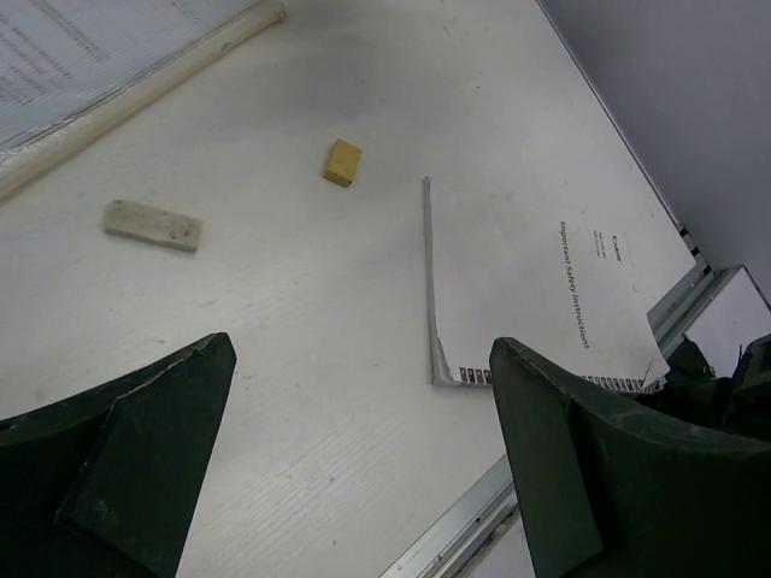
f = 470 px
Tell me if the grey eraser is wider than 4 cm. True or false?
false
